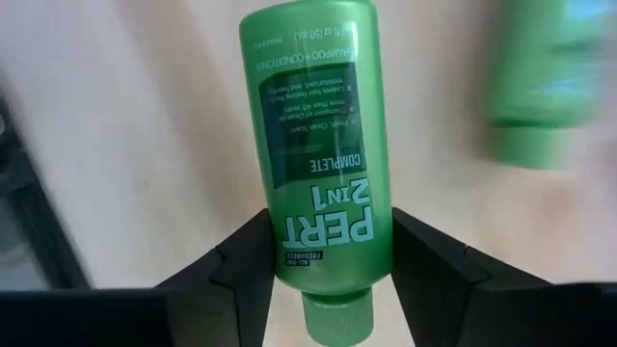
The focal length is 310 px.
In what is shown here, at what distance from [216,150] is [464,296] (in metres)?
0.112

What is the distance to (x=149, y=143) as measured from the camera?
142mm

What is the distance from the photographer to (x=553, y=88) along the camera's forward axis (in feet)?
0.366

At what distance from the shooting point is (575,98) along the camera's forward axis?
0.111 m

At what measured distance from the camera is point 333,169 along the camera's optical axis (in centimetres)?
8.0

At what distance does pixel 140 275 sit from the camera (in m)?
0.148

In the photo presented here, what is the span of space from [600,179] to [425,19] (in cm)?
10.6

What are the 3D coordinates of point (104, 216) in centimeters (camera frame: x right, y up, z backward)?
(-9.4, -2.0, -14.5)

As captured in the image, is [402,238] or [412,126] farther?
[412,126]

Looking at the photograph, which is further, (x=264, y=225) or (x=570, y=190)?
(x=570, y=190)

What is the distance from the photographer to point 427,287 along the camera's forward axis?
0.081 meters

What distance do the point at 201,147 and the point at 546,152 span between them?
0.460 ft

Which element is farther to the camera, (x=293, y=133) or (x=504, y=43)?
(x=504, y=43)

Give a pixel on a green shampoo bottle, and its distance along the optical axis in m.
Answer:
[318, 145], 0.079 m

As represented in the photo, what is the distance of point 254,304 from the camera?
7.0 centimetres

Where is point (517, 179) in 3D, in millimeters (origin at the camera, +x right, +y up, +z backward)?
(95, -3, -140)

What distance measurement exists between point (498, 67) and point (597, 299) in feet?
0.380

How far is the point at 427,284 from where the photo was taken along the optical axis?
0.081m
